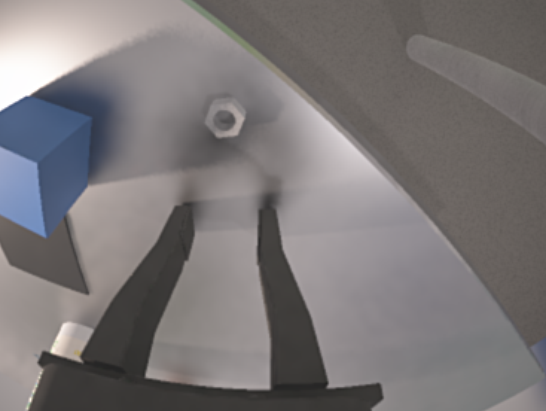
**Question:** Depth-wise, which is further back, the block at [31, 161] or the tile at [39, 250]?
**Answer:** tile

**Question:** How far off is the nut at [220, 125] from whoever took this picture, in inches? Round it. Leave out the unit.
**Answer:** 4

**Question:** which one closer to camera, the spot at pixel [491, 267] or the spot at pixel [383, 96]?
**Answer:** spot at pixel [383, 96]

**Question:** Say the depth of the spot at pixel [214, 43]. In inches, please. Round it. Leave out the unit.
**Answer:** 4

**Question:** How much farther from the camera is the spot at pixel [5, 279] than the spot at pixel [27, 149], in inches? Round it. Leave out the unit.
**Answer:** 5

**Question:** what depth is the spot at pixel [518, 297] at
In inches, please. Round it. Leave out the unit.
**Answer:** 70

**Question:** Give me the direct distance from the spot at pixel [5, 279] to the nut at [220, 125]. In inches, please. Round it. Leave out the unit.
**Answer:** 10

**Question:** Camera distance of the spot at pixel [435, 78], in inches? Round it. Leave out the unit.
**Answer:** 35

